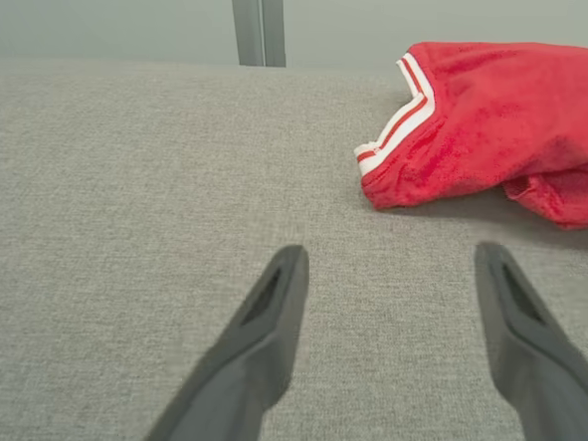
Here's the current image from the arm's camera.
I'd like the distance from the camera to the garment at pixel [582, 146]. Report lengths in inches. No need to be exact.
9 inches
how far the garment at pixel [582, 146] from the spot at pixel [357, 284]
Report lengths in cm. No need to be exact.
13 centimetres
